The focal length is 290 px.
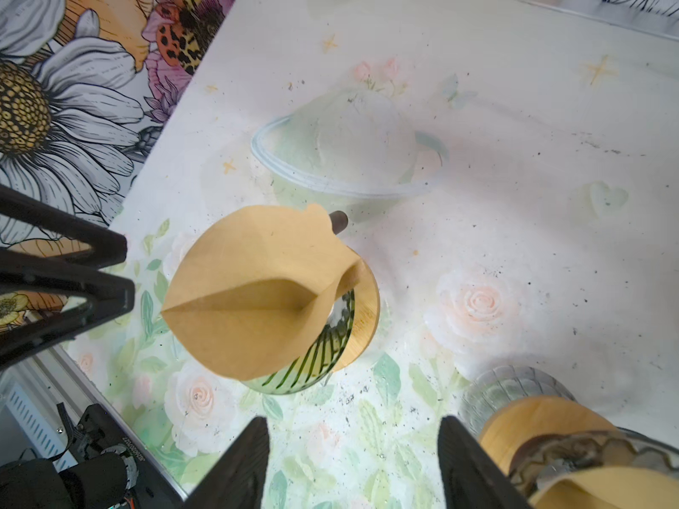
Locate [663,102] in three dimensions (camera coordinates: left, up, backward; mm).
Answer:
(-331, 145, -283)

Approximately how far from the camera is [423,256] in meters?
0.33

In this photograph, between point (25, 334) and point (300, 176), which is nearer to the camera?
point (25, 334)

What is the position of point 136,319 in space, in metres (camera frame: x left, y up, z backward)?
(0.300, -0.091, -0.436)

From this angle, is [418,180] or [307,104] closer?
[418,180]

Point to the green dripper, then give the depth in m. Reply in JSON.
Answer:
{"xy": [319, 365], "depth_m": 0.150}

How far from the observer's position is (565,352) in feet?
0.87

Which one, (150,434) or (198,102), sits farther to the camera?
(198,102)

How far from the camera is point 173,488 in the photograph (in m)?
0.36

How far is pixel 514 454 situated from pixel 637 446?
0.270 feet

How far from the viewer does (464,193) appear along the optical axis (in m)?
0.33

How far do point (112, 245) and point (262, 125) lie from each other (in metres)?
0.32

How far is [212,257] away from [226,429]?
28.7 centimetres

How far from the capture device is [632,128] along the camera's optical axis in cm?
28.6

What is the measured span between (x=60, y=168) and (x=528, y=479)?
64.8 cm

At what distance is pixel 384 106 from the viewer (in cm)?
37.7

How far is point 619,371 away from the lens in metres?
0.25

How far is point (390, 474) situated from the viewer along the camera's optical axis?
294mm
